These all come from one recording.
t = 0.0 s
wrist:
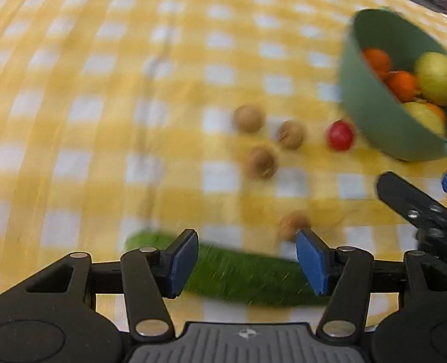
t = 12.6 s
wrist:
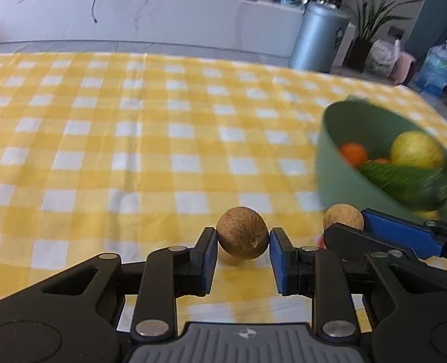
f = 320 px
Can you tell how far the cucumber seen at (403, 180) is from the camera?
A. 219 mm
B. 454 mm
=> A
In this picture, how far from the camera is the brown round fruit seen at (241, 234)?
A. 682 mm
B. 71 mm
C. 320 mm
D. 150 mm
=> D
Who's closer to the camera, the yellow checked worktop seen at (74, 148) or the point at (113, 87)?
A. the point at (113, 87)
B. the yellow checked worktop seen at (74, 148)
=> B
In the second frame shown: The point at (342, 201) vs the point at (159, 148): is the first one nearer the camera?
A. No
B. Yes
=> B
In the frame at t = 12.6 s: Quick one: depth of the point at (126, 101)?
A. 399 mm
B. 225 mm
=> A
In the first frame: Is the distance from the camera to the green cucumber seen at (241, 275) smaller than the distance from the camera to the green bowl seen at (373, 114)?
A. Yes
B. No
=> A
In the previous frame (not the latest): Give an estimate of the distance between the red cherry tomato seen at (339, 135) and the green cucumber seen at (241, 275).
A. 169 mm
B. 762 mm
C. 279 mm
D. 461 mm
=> A
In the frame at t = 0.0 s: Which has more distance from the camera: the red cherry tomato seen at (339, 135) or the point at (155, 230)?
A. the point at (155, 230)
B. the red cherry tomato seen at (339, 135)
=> B
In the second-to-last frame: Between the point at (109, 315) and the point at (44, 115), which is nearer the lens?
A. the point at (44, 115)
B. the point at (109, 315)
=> B
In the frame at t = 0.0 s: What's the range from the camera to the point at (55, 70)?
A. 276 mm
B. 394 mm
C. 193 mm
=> A
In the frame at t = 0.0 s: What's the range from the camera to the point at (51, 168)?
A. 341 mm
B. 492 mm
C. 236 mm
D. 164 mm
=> C
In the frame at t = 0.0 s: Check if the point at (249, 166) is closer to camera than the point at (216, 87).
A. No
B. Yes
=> B
